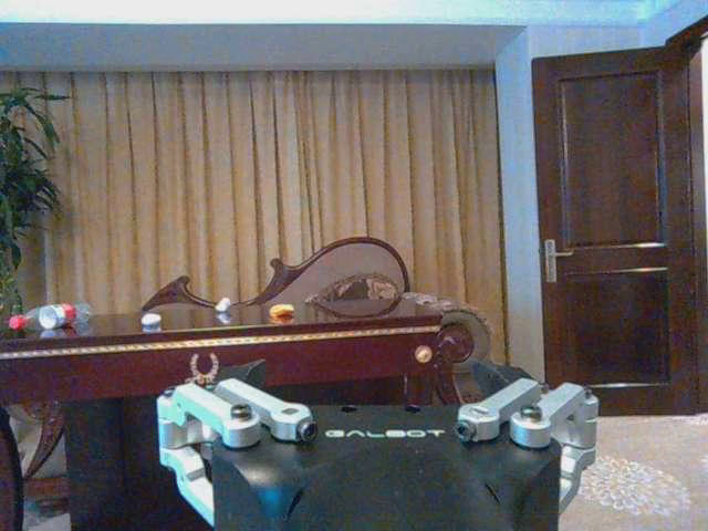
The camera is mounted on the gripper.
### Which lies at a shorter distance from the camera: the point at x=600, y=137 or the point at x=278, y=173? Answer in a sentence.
It looks like the point at x=600, y=137 is nearer.

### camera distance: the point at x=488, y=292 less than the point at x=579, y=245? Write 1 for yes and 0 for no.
0

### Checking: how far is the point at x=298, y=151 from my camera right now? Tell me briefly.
Roughly 3.13 m.

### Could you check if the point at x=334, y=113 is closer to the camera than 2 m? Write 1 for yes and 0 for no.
0

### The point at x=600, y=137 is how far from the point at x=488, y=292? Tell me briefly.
Straight line: 1.38 m.

